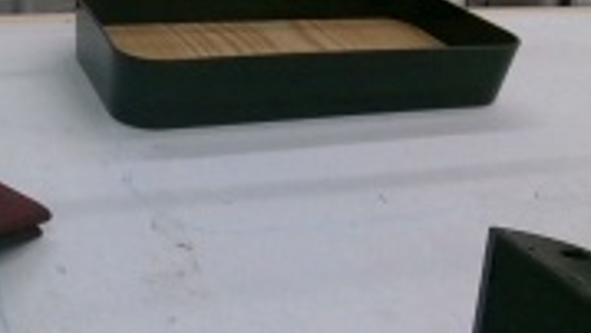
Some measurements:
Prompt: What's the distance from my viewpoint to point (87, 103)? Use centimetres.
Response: 30.5cm

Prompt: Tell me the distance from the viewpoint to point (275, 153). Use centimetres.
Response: 29.7cm

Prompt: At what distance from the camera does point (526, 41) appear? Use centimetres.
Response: 47.7cm

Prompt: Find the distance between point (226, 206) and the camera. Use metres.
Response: 0.256m

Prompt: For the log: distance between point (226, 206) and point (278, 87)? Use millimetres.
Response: 76mm

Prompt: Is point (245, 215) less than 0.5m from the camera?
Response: yes

